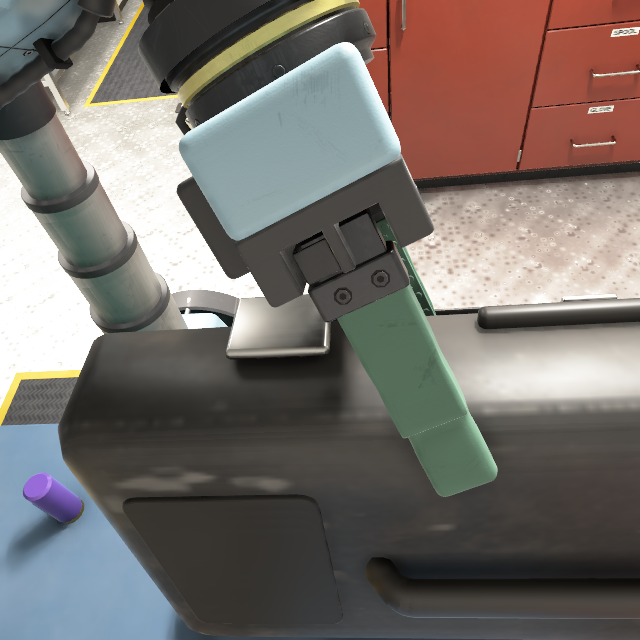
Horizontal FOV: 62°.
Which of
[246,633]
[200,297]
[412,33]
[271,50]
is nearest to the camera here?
[271,50]

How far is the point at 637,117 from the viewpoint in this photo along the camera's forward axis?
182.9cm

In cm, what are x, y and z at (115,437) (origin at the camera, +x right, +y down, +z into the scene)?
(-7.3, 4.2, 19.0)

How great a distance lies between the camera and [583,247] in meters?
1.87

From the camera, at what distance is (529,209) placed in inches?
79.58

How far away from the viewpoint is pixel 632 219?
6.318 feet

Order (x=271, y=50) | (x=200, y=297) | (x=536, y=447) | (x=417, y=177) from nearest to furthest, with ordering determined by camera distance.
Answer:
(x=271, y=50)
(x=536, y=447)
(x=200, y=297)
(x=417, y=177)

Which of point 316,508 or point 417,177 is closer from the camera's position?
point 316,508

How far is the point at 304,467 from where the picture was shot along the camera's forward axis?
0.626 ft

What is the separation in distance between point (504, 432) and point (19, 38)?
202mm

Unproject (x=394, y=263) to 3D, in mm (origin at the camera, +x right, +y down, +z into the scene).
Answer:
(19, -15, 137)

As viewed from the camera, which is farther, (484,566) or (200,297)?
(200,297)

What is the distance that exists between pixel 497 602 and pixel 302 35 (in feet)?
0.72

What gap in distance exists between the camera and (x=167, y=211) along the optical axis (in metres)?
2.27

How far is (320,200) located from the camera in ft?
0.42

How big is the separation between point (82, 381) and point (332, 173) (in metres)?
0.14

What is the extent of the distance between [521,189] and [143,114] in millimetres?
1962

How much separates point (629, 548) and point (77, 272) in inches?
36.24

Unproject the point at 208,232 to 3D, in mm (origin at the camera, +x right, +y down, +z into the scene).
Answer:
(-36, -29, 173)

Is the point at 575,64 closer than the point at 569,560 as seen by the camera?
No

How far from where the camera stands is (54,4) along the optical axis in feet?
0.53

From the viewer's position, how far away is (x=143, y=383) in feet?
0.67

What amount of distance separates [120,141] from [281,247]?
9.414 ft
